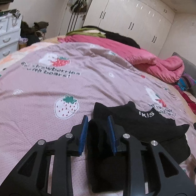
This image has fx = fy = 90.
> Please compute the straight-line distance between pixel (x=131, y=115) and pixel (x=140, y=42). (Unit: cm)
That's roughly 267.8 centimeters.
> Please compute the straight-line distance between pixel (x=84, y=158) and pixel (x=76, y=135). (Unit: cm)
That's roughly 10.4 centimeters.
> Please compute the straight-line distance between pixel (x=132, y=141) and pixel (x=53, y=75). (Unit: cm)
That's roughly 31.5 centimeters.
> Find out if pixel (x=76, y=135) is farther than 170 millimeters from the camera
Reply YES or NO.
NO
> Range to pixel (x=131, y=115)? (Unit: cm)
Somewhere near 26.9 centimeters.
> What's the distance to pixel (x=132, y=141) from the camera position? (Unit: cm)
6.9 centimeters.
